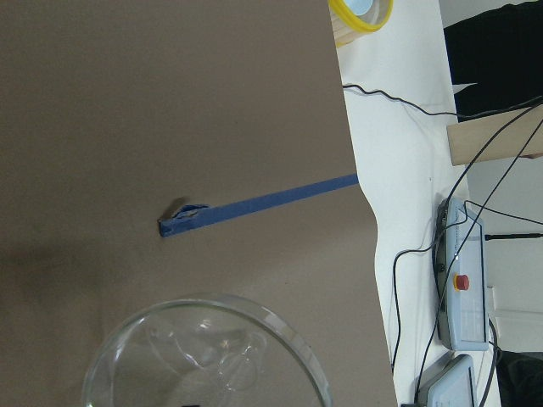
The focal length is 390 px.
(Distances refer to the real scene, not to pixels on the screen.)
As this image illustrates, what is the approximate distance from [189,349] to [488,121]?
85.1 cm

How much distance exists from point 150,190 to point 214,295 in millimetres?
77

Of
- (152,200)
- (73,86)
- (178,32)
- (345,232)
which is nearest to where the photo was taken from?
(73,86)

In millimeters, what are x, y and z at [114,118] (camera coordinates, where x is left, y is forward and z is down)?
(85, 212, -47)

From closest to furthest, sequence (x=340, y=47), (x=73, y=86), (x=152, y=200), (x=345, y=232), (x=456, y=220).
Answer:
(x=73, y=86) < (x=152, y=200) < (x=345, y=232) < (x=340, y=47) < (x=456, y=220)

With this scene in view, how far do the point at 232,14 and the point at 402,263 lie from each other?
0.52 m

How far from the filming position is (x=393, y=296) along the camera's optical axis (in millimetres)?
640

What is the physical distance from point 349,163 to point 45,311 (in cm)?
27.7

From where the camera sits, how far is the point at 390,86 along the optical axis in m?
0.71

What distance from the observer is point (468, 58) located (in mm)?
1236

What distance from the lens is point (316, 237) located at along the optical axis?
1.077 ft

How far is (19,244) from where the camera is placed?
0.571 feet

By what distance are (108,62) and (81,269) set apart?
0.11 m

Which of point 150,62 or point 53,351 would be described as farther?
point 150,62

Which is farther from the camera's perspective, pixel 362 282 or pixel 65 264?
pixel 362 282

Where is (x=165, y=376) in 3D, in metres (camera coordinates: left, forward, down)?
(0.059, 0.217, 0.095)

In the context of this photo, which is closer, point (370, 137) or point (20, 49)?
point (20, 49)

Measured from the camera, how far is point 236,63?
0.28m

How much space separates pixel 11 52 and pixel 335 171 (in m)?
0.25

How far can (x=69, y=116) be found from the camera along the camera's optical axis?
0.20 m

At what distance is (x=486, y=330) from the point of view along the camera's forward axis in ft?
2.84

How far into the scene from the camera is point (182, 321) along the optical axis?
22.0 cm

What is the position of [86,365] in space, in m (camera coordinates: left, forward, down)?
(0.089, 0.189, 0.077)
